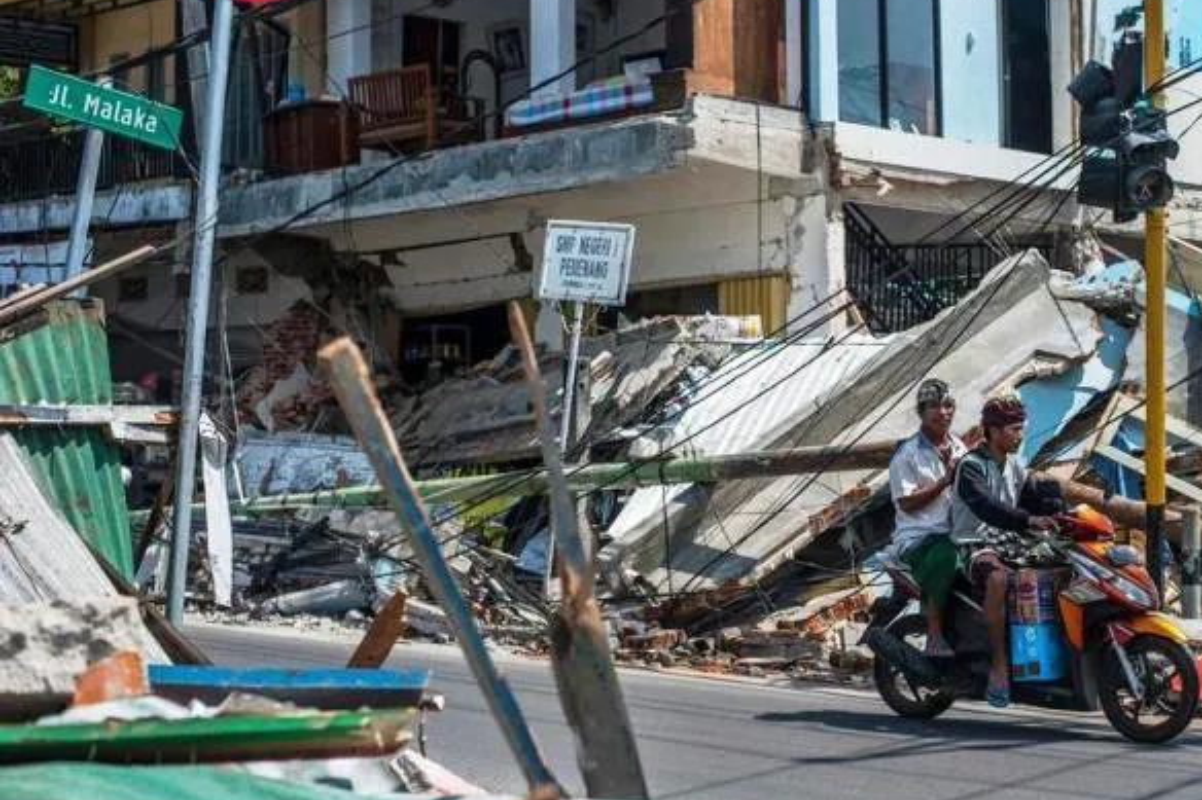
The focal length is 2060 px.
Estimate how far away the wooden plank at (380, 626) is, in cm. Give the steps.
Edge pixels: (404, 591), (358, 668)
Physical size ≈ 27.2 cm
Size in the image = √((404 - 358)² + (668 - 591)²) = 90 px
Depth = focal length · physical size / size in the image = 2060 · 27.2 / 90 = 622.6 cm
